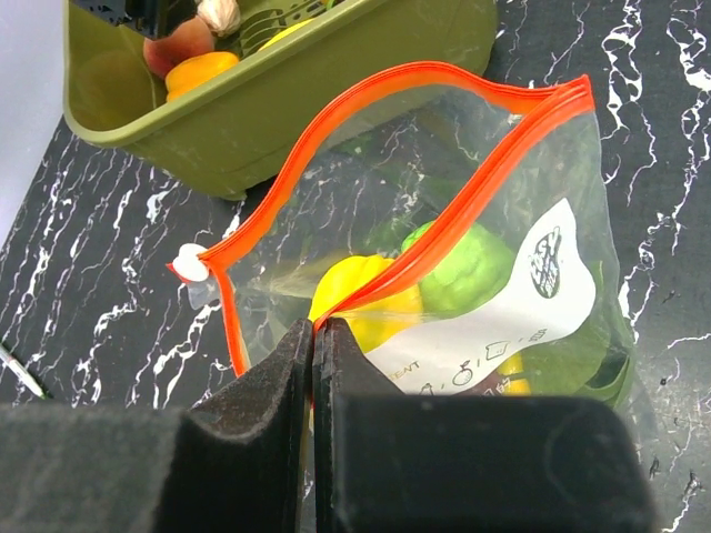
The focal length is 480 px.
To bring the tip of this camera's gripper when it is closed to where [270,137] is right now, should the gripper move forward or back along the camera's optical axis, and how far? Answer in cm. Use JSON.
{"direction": "forward", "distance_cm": 27.3}

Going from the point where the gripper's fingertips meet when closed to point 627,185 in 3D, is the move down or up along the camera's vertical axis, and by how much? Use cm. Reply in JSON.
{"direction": "up", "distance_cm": 8.1}

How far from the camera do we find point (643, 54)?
0.408m

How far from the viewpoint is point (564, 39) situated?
44.0 cm

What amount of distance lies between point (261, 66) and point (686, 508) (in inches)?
15.91

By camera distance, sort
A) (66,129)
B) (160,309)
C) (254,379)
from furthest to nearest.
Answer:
(66,129)
(160,309)
(254,379)

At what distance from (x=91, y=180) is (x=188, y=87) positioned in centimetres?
24.7

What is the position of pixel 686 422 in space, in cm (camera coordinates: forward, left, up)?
(31.9, -21.8, -10.3)

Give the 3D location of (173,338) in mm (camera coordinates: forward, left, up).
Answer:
(496, 190, -75)

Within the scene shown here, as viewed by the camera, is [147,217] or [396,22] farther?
[147,217]

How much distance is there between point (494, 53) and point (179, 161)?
310 millimetres

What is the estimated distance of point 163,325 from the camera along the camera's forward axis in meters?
0.506

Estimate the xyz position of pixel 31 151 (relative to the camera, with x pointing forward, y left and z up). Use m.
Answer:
(0.688, 0.475, 0.168)

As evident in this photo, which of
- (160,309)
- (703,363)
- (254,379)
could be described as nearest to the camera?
(254,379)

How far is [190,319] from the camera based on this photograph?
1.626ft

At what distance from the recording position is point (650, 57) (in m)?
0.405

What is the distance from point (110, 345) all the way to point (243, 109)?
318mm

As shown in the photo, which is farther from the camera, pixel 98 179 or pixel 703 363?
pixel 98 179

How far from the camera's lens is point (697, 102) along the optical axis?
380 millimetres

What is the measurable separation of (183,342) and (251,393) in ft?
1.430

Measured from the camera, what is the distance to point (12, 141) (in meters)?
0.674

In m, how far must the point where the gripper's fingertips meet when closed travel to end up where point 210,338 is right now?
0.360

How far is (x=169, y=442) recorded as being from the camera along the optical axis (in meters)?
0.038

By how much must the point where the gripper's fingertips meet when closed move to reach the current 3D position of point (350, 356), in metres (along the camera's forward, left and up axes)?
(-0.040, -0.011, -0.002)

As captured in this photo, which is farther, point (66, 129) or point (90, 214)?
point (66, 129)

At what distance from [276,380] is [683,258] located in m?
0.360

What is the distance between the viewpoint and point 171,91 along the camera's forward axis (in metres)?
0.480
